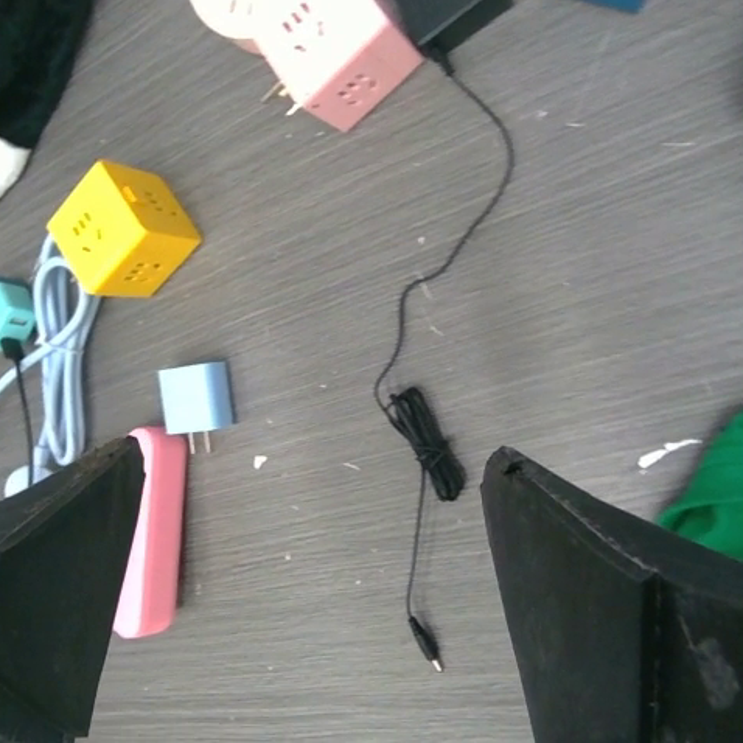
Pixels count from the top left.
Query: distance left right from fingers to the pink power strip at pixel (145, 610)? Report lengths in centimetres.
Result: 10.9 to the left
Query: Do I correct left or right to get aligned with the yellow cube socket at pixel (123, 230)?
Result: left
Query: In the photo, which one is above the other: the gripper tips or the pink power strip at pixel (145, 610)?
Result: the gripper tips
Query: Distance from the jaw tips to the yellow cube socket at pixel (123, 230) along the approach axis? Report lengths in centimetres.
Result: 23.8
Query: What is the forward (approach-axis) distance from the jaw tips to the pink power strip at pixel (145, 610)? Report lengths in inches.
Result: 3.1
